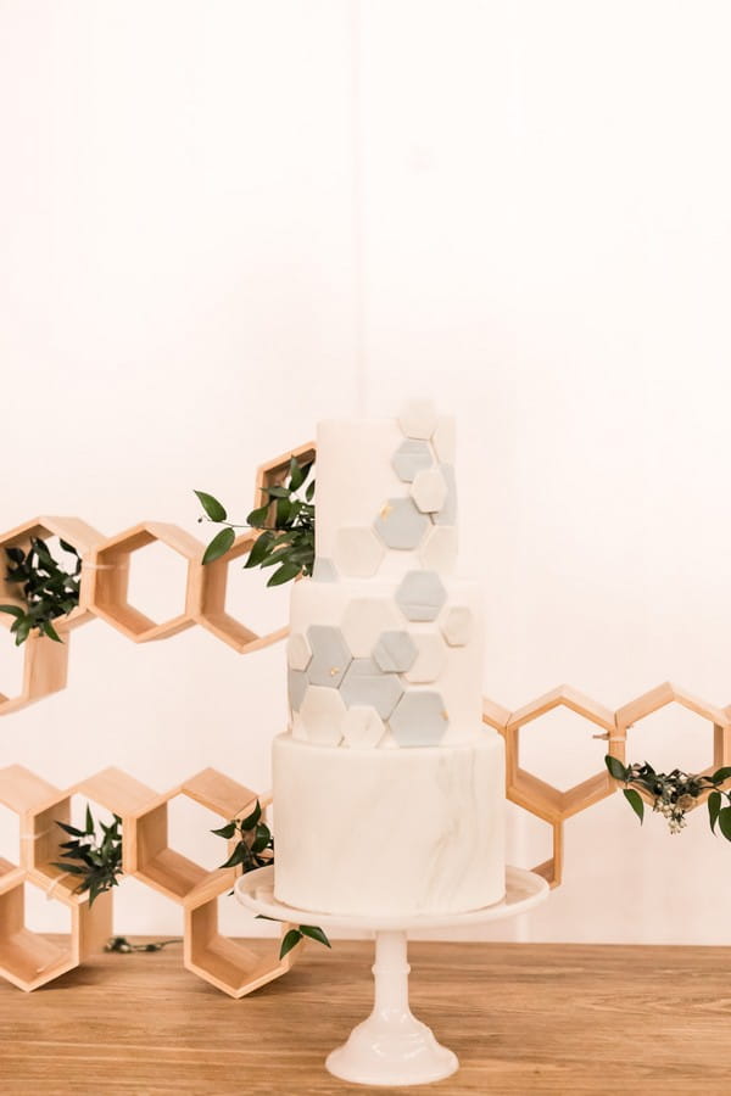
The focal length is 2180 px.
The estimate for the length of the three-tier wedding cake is 0.51 m.
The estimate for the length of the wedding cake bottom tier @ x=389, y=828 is 0.24 m.
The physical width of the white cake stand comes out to 0.30 m.
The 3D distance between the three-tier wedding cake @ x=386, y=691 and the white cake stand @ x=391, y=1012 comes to 0.36 m.
